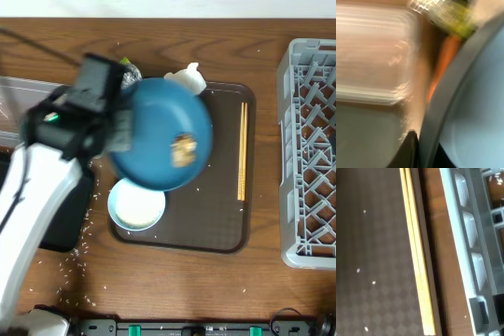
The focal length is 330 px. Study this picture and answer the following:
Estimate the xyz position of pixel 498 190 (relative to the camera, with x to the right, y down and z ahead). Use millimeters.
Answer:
(88, -69, 358)

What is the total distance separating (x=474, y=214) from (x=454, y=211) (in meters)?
0.03

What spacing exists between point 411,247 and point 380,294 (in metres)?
0.08

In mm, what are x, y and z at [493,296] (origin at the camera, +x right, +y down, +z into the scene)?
(69, 41, 302)

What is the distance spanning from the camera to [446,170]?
0.29 meters

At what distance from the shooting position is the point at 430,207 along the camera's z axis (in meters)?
0.41

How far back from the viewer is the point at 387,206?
433 millimetres

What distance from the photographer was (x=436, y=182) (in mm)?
404

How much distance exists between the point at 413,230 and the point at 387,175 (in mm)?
88

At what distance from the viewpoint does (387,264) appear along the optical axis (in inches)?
16.81

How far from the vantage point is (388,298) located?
423mm

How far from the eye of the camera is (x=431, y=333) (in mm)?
388

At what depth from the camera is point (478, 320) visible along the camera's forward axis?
270 millimetres

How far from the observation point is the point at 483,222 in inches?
12.77

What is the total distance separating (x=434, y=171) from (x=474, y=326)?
217 mm

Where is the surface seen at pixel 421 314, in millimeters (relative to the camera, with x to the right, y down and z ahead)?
(3, 75, 396)
